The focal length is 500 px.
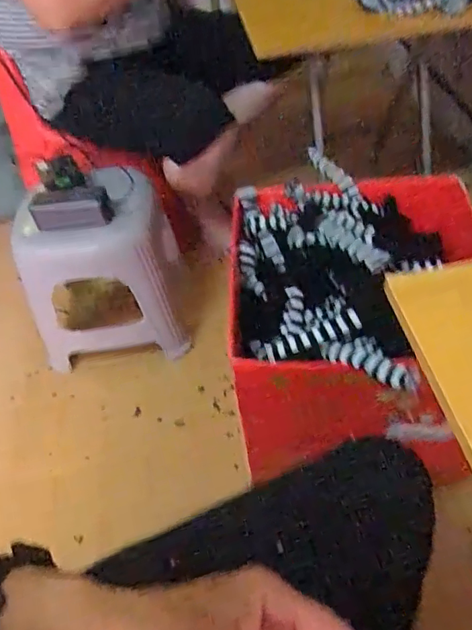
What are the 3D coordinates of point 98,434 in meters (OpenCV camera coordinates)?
(-0.286, 0.248, 1.040)

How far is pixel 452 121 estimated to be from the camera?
4.109ft

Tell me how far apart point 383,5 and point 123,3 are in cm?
51.0

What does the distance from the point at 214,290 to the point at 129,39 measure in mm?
590

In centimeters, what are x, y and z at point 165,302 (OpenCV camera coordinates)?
(-14.1, -2.4, 100.6)

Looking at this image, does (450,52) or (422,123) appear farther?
(422,123)

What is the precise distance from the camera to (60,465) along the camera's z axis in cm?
105.4

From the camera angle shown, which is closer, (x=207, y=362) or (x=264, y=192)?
(x=264, y=192)

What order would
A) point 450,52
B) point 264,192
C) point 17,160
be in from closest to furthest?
point 264,192, point 450,52, point 17,160

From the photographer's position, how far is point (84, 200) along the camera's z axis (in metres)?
0.90

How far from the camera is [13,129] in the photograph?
1371 mm

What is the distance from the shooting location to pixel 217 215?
1.15 meters

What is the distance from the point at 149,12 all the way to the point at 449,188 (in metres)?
0.72

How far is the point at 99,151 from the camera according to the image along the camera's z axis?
1198 mm

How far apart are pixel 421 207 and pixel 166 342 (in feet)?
1.78

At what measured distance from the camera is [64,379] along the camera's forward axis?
3.535 feet

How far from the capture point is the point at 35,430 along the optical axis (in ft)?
3.59

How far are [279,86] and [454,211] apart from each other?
0.52 m

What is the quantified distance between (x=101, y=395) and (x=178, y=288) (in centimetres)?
27.6

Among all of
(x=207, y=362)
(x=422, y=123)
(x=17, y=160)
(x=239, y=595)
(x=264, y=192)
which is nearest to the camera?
(x=239, y=595)

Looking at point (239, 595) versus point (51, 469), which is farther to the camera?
point (51, 469)

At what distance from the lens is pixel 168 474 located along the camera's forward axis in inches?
38.80

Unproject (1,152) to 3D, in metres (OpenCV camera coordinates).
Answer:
(-0.663, -0.460, 1.446)
